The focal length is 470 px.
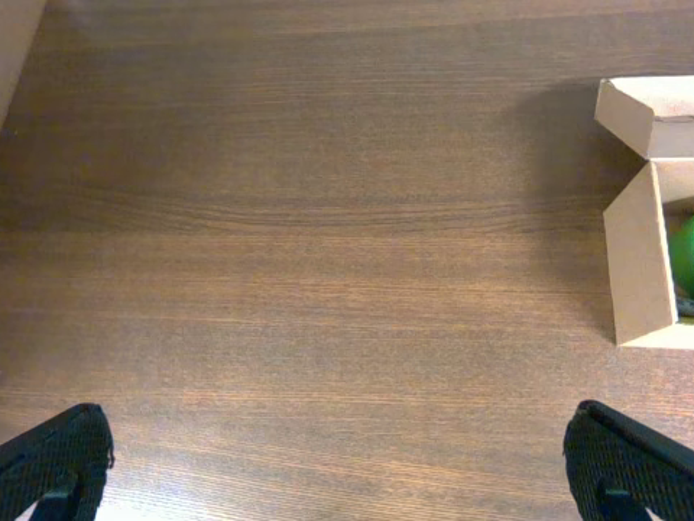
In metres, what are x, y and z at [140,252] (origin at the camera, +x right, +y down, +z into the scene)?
(-0.232, -0.009, 0.528)

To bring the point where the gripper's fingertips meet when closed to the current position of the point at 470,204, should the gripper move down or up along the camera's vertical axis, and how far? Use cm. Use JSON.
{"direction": "up", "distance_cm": 9.2}

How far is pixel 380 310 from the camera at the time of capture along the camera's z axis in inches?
18.32

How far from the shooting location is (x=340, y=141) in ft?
1.76

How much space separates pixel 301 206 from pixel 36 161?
0.36 meters

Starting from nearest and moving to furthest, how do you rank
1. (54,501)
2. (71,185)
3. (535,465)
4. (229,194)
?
(54,501)
(535,465)
(229,194)
(71,185)

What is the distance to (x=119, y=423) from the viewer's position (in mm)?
468

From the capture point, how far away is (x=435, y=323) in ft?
1.49

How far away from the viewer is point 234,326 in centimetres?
48.3

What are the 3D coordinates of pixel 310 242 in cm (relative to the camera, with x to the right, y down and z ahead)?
(-3.9, -1.9, 50.1)

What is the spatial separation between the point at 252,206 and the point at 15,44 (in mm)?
444

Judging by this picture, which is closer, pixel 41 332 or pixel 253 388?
pixel 253 388

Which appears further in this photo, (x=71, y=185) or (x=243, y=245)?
(x=71, y=185)

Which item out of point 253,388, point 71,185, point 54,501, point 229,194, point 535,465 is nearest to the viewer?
point 54,501

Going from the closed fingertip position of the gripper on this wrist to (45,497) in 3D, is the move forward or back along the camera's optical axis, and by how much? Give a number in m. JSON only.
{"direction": "back", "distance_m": 0.019}

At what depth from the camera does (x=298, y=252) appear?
1.637 feet

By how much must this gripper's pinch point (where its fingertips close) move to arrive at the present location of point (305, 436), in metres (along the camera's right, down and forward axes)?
(-0.038, 0.130, 0.342)

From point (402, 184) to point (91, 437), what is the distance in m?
0.45

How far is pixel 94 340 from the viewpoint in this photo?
501mm

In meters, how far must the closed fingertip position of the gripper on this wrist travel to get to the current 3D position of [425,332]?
0.37

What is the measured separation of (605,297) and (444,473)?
220 millimetres

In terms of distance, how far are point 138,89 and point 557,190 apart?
1.729 ft

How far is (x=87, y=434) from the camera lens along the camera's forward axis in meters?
0.09

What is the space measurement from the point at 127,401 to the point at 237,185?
0.26 m

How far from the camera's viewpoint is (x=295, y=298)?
1.583 ft

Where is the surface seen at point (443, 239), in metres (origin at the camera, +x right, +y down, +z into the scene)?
(0.098, -0.021, 0.480)

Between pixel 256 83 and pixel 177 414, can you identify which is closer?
pixel 177 414
